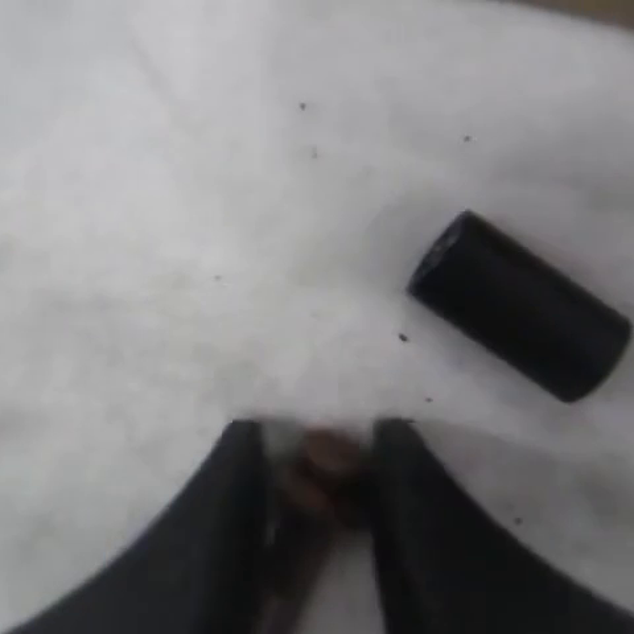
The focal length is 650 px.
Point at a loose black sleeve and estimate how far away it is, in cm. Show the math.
Pixel: (517, 324)
Endpoints: (430, 246), (612, 372)
Span in pixels = √((612 - 430)² + (372 - 246)²) = 221 px
Actual span ≈ 3.6 cm
Depth = focal length · actual span / span in pixels = 650 · 3.6 / 221 = 10.6 cm
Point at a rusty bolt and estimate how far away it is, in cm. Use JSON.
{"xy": [318, 465], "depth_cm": 11.3}
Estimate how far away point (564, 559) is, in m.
0.130
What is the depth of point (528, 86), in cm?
12.4
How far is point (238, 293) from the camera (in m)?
0.128
